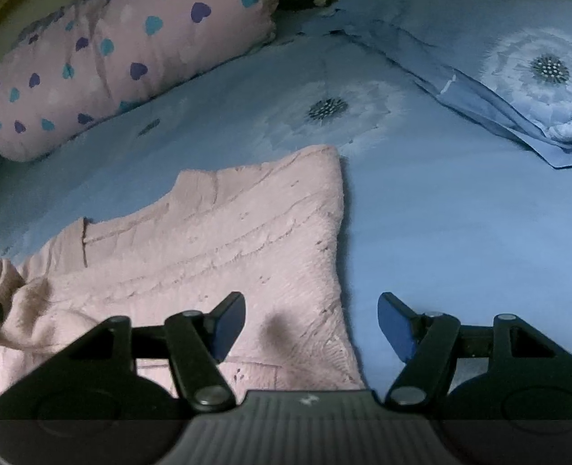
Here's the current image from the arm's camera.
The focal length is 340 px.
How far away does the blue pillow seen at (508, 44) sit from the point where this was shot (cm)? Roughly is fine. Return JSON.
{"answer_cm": 22}

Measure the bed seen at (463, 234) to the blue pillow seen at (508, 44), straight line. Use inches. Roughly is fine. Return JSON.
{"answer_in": 8}

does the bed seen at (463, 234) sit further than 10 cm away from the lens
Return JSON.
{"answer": true}

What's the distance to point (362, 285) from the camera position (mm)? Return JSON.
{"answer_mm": 197}

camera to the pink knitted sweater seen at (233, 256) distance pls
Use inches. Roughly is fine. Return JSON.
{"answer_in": 9}

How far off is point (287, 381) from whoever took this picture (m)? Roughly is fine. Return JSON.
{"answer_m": 0.16}

